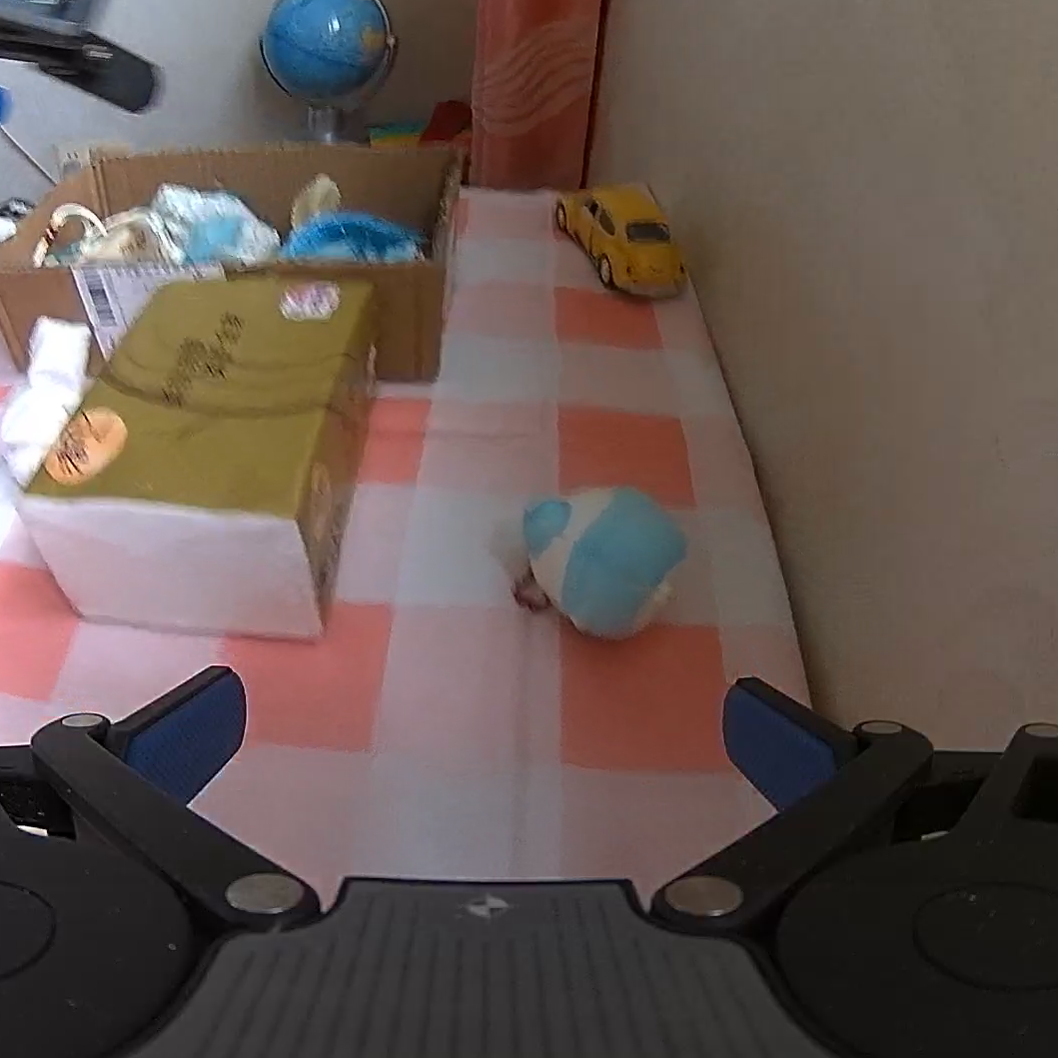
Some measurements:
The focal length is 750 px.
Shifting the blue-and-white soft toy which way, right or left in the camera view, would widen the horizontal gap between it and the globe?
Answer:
right
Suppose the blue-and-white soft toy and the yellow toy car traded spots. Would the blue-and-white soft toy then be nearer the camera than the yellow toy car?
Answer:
no
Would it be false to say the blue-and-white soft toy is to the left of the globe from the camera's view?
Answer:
yes
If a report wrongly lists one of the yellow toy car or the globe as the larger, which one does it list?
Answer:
the yellow toy car
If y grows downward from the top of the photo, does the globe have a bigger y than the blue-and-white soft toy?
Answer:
no
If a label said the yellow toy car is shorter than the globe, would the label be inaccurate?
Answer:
no
